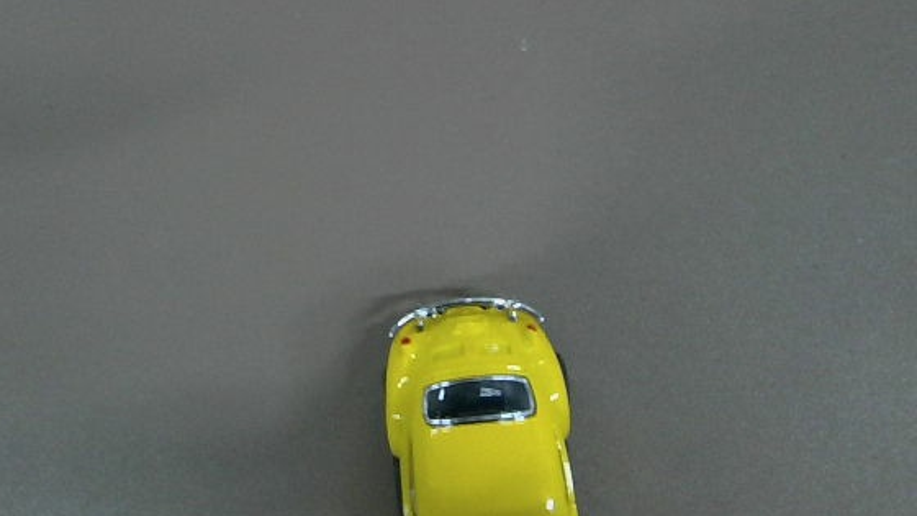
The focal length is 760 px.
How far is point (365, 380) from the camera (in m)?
0.22
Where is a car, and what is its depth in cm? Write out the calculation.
Position in the image: (478, 410)
Endpoints: (391, 446), (568, 432)
Span in the image = sqrt((568 - 391)**2 + (446 - 432)**2) = 178 px
True span ~ 4.5 cm
Depth = focal length * true span / span in the image = 760 * 4.5 / 178 = 19.2 cm
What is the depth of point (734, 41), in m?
0.23
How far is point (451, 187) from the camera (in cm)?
22.9
